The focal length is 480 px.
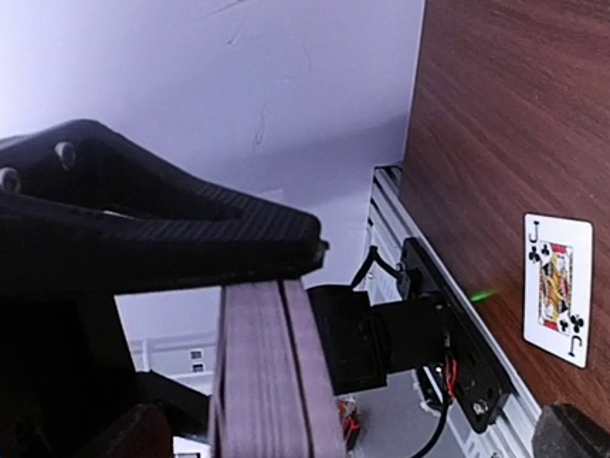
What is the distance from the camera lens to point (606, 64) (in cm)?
20.2

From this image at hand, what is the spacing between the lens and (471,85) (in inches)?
13.29

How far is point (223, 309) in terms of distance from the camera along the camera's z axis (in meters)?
0.077

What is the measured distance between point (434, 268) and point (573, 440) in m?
0.356

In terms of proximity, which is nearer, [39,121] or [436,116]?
[436,116]

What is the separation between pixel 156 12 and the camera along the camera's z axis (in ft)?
1.357

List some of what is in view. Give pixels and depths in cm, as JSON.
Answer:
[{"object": "face-up jack", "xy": [556, 289], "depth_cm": 26.7}, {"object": "upright deck", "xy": [274, 407], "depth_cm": 5.8}]

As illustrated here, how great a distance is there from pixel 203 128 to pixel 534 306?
14.39 inches

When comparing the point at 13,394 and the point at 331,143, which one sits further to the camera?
the point at 331,143

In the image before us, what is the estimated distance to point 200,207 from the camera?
0.334 ft

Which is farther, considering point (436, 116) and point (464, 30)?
point (436, 116)

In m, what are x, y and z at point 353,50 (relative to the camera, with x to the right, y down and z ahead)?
(0.049, -0.181, 0.465)

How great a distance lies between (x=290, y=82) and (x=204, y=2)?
12.1 cm

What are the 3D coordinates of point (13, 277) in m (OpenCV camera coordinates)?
(-0.052, 0.010, 0.075)

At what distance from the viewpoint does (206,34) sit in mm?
435

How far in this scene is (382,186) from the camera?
21.54 inches

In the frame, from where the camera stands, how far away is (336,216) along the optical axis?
1.940ft

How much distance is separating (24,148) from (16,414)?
2.53 inches
